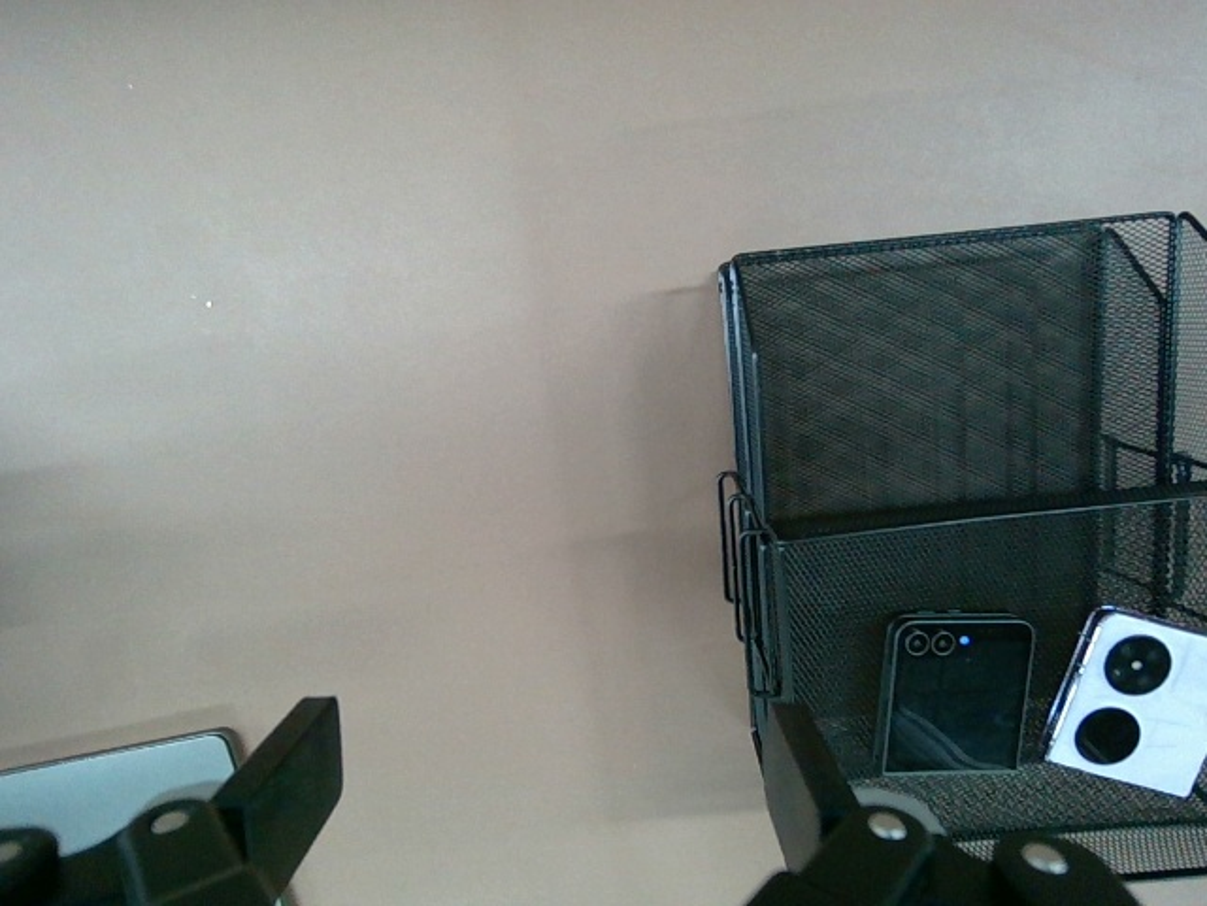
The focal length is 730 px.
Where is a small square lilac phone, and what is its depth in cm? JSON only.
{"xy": [1128, 704], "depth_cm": 37.1}
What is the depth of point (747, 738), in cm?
52.4
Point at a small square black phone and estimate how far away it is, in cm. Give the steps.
Position in the image: (957, 691)
Endpoints: (881, 694), (1026, 694)
Apparent size = 1026 - 881 = 145 px
True size ≈ 7.6 cm
Distance from the camera = focal length × true size / apparent size = 730 × 7.6 / 145 = 38.3 cm
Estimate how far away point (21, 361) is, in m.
0.479
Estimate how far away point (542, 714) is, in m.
0.522
